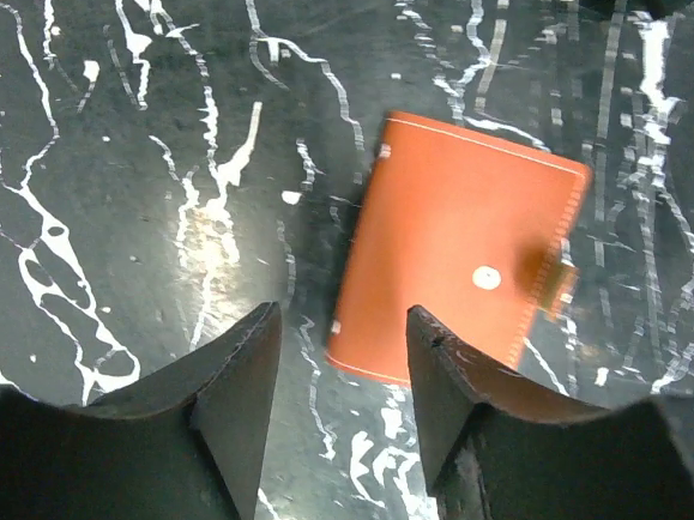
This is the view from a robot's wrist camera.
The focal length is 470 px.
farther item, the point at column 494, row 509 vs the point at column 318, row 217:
The point at column 318, row 217.
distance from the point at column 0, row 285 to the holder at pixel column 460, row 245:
7.5 in.
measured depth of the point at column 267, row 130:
7.3 in.
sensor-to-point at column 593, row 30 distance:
7.3 in.
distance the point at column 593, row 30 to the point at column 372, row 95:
3.7 in.
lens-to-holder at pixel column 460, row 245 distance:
7.2 in.
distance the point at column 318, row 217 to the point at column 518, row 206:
3.1 in.
